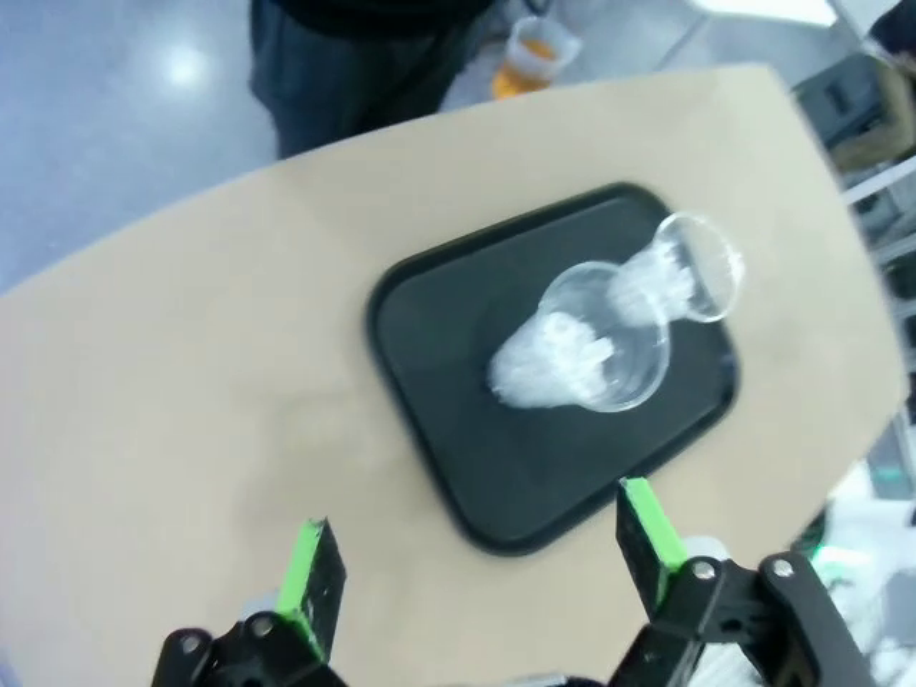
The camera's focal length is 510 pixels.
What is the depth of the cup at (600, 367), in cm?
33.3
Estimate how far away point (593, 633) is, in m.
0.45
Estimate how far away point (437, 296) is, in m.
0.45
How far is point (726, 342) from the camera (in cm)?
54.0
